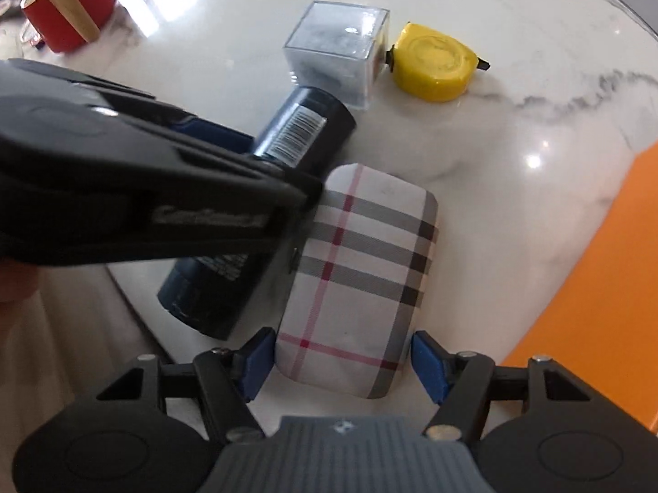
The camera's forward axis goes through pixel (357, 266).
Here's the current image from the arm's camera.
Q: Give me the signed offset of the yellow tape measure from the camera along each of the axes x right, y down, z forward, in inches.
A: (1.9, -4.3, 6.4)
